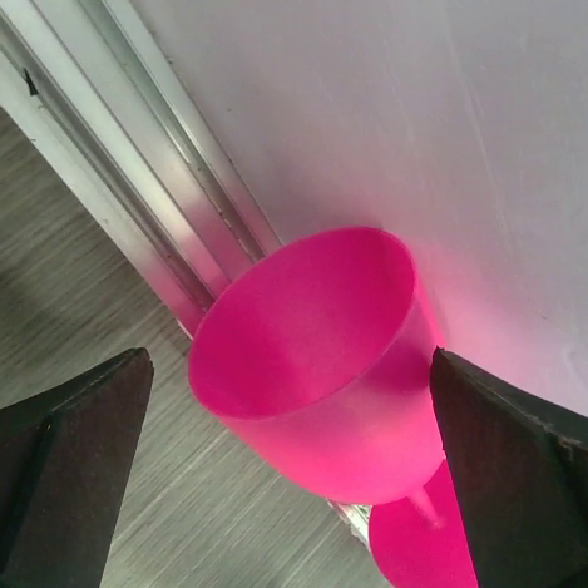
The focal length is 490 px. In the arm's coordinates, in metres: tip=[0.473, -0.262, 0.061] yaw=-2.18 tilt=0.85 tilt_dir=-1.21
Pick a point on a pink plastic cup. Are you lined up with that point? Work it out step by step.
Pink plastic cup: at (311, 351)
Where the gripper would land, going straight down: (288, 359)
Error right in the image ≈ 0.025 m
Error up in the image ≈ -0.007 m
Image right, in the arm's axes = (cos(yaw), sin(yaw)) = (cos(-2.18), sin(-2.18)) = (-0.572, -0.820)
Image up, in the arm's axes = (-sin(yaw), cos(yaw)) = (0.820, -0.572)
Move = error right * image right + error up * image up = 0.025 * (-0.572, -0.820) + (-0.007) * (0.820, -0.572) = (-0.020, -0.016) m
Target = tip + move = (0.473, -0.262) + (-0.020, -0.016) = (0.453, -0.278) m
Distance to move = sqrt((-0.020)^2 + (-0.016)^2) = 0.026 m
Lined up (within 0.02 m)? 0.026 >= 0.02, so no
